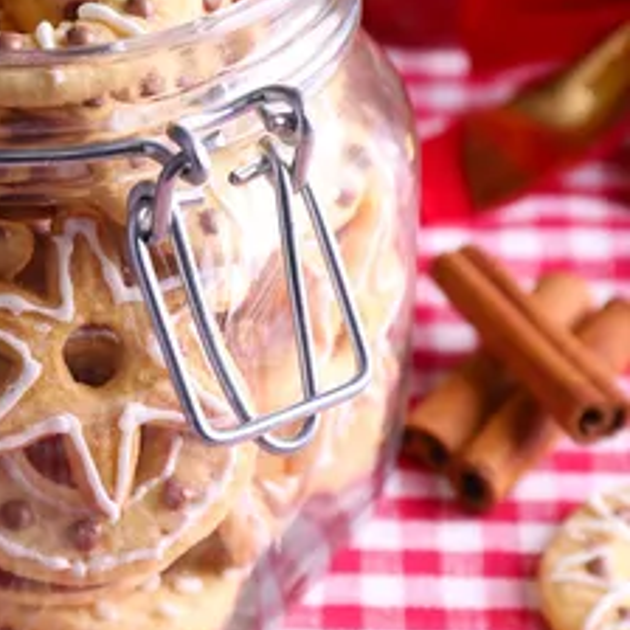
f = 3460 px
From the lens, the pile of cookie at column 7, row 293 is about 52.1 cm away.
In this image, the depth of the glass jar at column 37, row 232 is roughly 52.4 cm.
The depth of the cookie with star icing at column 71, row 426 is 52.0 cm.
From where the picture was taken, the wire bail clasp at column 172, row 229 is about 50.3 cm away.
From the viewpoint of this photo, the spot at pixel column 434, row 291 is 65.9 cm away.
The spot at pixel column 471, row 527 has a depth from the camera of 60.0 cm.
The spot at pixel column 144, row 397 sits 52.3 cm from the camera.
